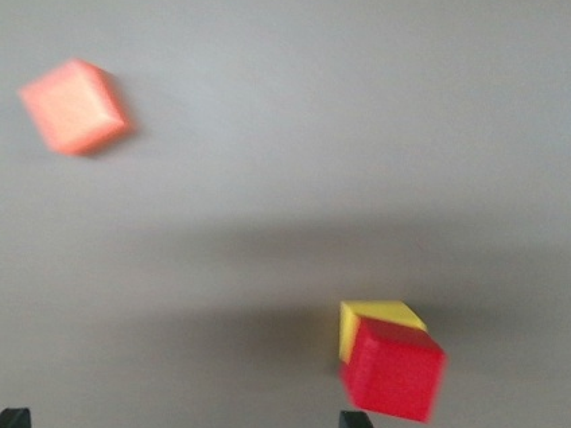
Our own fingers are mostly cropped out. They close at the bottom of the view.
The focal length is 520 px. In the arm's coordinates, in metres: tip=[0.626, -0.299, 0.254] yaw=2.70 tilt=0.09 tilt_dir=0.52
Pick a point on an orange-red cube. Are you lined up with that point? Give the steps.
Orange-red cube: pixel (73, 105)
Spot straight below the gripper: (223, 249)
Error right in the picture ≈ -0.101 m
Error up in the picture ≈ 0.113 m
Picture right, in the arm's axes = (cos(yaw), sin(yaw)) = (cos(2.70), sin(2.70)) = (-0.904, 0.427)
Picture up, in the arm's axes = (-sin(yaw), cos(yaw)) = (-0.427, -0.904)
Move = error right × picture right + error up × picture up = -0.101 × (-0.904, 0.427) + 0.113 × (-0.427, -0.904) = (0.043, -0.145) m
New position = tip + move = (0.626, -0.299) + (0.043, -0.145) = (0.669, -0.444) m
Distance to move = √(0.043² + (-0.145)²) = 0.151 m
Lined up (within 0.02 m)? 0.151 ≥ 0.02, so no
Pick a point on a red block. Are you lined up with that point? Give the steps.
Red block: pixel (393, 370)
Spot straight below the gripper: (223, 249)
Error right in the picture ≈ 0.107 m
Error up in the picture ≈ -0.053 m
Picture right, in the arm's axes = (cos(yaw), sin(yaw)) = (cos(2.70), sin(2.70)) = (-0.904, 0.427)
Picture up, in the arm's axes = (-sin(yaw), cos(yaw)) = (-0.427, -0.904)
Move = error right × picture right + error up × picture up = 0.107 × (-0.904, 0.427) + (-0.053) × (-0.427, -0.904) = (-0.074, 0.094) m
New position = tip + move = (0.626, -0.299) + (-0.074, 0.094) = (0.552, -0.205) m
Distance to move = √((-0.074)² + 0.094²) = 0.120 m
Lined up (within 0.02 m)? 0.120 ≥ 0.02, so no
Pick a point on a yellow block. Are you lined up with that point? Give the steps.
Yellow block: pixel (368, 308)
Spot straight below the gripper: (223, 249)
Error right in the picture ≈ 0.111 m
Error up in the picture ≈ -0.044 m
Picture right, in the arm's axes = (cos(yaw), sin(yaw)) = (cos(2.70), sin(2.70)) = (-0.904, 0.427)
Picture up, in the arm's axes = (-sin(yaw), cos(yaw)) = (-0.427, -0.904)
Move = error right × picture right + error up × picture up = 0.111 × (-0.904, 0.427) + (-0.044) × (-0.427, -0.904) = (-0.082, 0.087) m
New position = tip + move = (0.626, -0.299) + (-0.082, 0.087) = (0.544, -0.212) m
Distance to move = √((-0.082)² + 0.087²) = 0.120 m
Lined up (within 0.02 m)? 0.120 ≥ 0.02, so no
